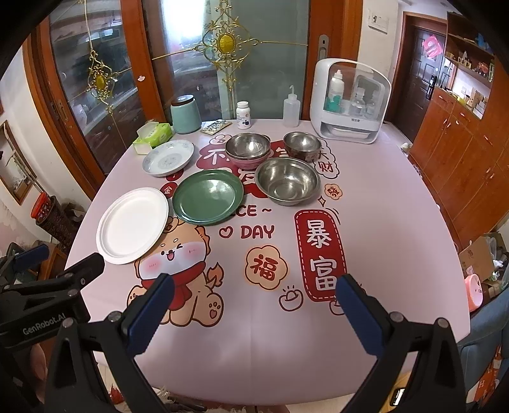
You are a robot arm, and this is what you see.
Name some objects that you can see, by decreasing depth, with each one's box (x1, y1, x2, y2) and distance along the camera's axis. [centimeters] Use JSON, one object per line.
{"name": "teal canister", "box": [171, 95, 201, 134], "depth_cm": 62.3}
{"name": "white pill bottle", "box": [236, 101, 251, 129], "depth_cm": 61.5}
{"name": "green tissue pack", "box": [133, 121, 173, 155], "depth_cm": 58.7}
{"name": "white plate", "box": [142, 140, 194, 177], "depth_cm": 57.5}
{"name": "stainless steel bowl", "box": [283, 132, 321, 163], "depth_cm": 54.0}
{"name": "stainless steel bowl", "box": [225, 133, 270, 161], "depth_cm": 52.1}
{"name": "white bottle sterilizer cabinet", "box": [310, 58, 391, 144], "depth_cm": 51.5}
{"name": "stainless steel bowl", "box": [255, 157, 320, 206], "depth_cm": 48.8}
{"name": "green plate", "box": [172, 170, 244, 225], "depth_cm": 46.3}
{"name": "white plate", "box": [96, 187, 169, 264], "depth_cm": 43.1}

